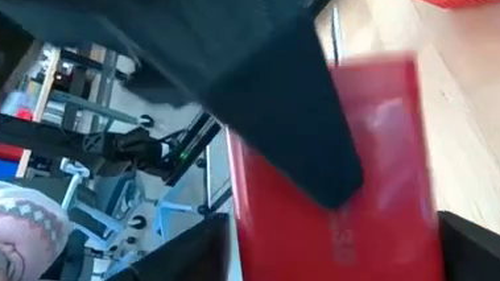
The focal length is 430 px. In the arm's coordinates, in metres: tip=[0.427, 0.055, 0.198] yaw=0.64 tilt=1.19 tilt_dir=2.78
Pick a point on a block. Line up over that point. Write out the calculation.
Block: at (356, 256)
Going straight down, the gripper lands at: (336, 230)
Offset right in the picture ≈ 0.015 m
Offset up in the picture ≈ -0.012 m
Picture right, in the arm's axes = (cos(yaw), sin(yaw)) = (cos(0.64), sin(0.64)) = (0.802, 0.597)
Picture up, in the arm's axes = (-sin(yaw), cos(yaw)) = (-0.597, 0.802)
Move = offset right × picture right + offset up × picture up = 0.015 × (0.802, 0.597) + (-0.012) × (-0.597, 0.802) = (0.019, -0.001) m
Goal = tip + move = (0.427, 0.055) + (0.019, -0.001) = (0.446, 0.054) m
Length of the move = √(0.019² + (-0.001)²) = 0.019 m
Already lined up (within 0.02 m)? 0.019 < 0.02, so yes
